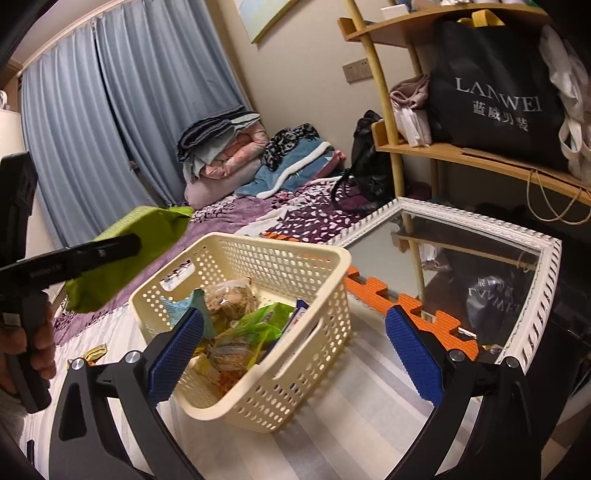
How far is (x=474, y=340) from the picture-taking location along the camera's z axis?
166mm

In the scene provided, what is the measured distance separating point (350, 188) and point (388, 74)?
48.5cm

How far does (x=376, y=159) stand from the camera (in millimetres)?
637

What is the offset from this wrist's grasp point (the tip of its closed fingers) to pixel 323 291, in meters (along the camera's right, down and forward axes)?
(0.021, 0.001, 0.042)

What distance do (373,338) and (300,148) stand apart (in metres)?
1.102

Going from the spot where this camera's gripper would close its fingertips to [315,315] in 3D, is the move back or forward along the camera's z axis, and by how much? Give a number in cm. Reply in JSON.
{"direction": "forward", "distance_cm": 2.8}

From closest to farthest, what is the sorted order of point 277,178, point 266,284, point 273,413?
point 273,413 → point 266,284 → point 277,178

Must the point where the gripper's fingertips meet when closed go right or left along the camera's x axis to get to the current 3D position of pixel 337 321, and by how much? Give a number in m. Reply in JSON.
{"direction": "right", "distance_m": 0.040}

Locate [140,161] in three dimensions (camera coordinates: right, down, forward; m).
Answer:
(-1.033, -0.551, 1.195)

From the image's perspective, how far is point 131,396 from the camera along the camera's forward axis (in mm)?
43

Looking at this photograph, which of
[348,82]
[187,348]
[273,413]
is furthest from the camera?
[348,82]

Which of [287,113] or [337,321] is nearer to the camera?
[337,321]

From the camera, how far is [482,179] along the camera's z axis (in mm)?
516

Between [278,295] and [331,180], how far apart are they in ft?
2.627

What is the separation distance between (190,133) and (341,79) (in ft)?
2.799

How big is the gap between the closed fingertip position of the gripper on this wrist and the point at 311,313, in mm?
33

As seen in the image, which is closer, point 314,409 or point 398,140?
point 314,409

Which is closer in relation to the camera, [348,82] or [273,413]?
[273,413]

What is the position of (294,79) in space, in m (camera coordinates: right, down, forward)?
(-0.001, -0.922, 1.036)

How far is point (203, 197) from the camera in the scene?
131.2 centimetres

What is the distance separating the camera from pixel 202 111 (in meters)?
1.432

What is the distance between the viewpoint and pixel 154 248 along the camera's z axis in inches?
6.52

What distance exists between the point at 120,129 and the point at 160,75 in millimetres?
504

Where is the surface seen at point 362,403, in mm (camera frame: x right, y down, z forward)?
(63, 149, 167)

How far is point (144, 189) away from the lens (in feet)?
4.082

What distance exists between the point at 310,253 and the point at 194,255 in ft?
0.739

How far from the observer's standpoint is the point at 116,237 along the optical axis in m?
0.136
